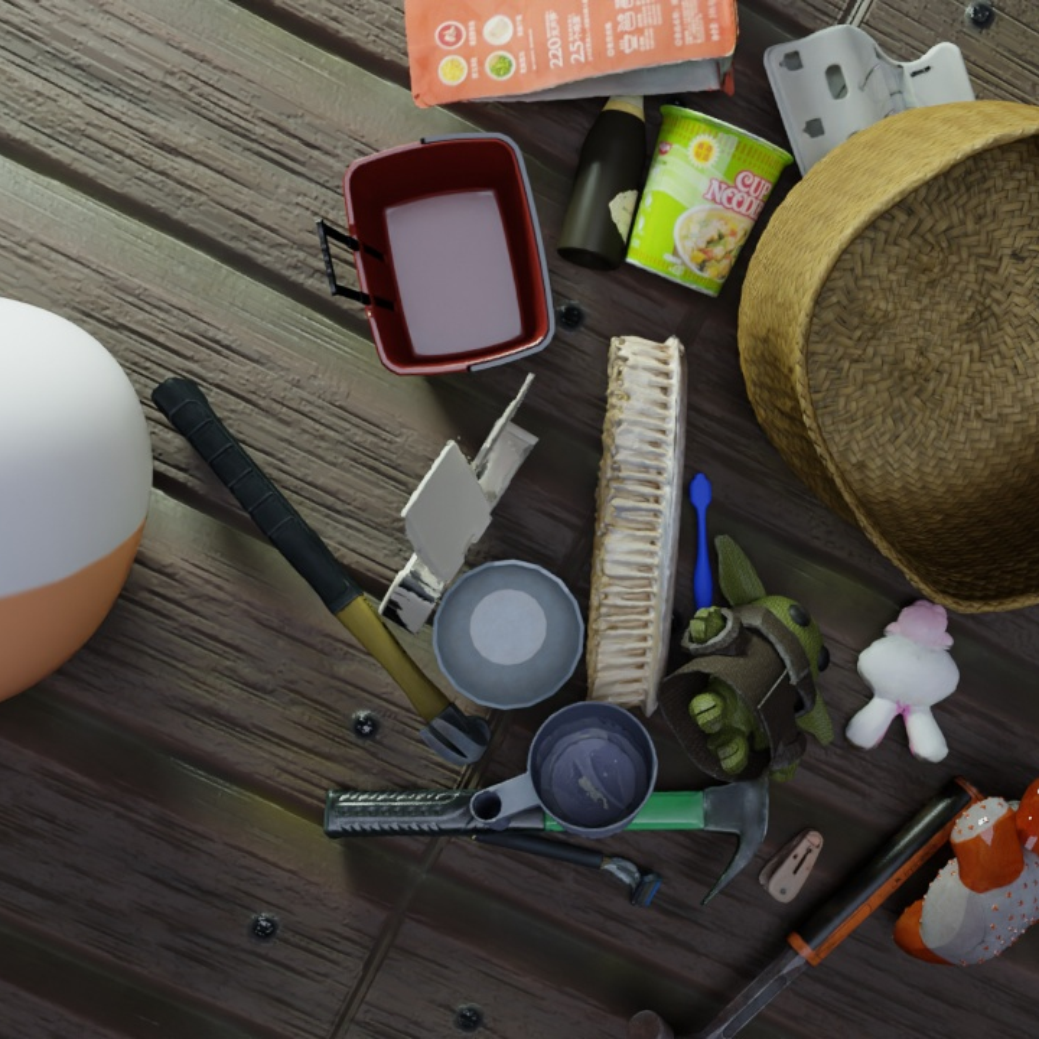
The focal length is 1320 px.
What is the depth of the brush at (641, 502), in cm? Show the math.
Edges: (649, 340), (624, 707)
True span across the view ≈ 25.8 cm
Span in the image = √((649 − 624)² + (707 − 340)²) = 368 px
Distance = focal length × true span ÷ span in the image = 1320 × 25.8 ÷ 368 = 92.5 cm
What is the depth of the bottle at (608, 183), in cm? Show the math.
Edges: (629, 96), (588, 268)
True span across the view ≈ 12.4 cm
Span in the image = √((629 − 588)² + (268 − 96)²) = 177 px
Distance = focal length × true span ÷ span in the image = 1320 × 12.4 ÷ 177 = 92.5 cm
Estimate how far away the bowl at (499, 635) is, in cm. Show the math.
Edges: (433, 635), (584, 635)
True span across the view ≈ 10.9 cm
Span in the image = 584 − 433 = 151 px
Distance = focal length × true span ÷ span in the image = 1320 × 10.9 ÷ 151 = 95.3 cm
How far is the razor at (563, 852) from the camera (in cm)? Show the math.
Edges: (479, 832), (652, 902)
True span across the view ≈ 13.8 cm
Span in the image = √((652 − 479)² + (902 − 832)²) = 187 px
Distance = focal length × true span ÷ span in the image = 1320 × 13.8 ÷ 187 = 97.4 cm
